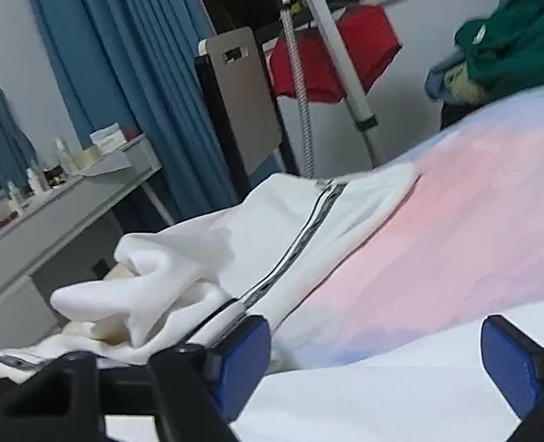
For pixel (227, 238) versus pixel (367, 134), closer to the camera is pixel (227, 238).
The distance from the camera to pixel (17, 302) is 1.38 m.
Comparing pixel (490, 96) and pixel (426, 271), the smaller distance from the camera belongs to pixel (426, 271).
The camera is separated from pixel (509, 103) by 0.60 m.
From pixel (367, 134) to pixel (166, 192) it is 1.20 m.
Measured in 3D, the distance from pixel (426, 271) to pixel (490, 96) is 1.06 m.
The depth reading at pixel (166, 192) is 2.25 m.
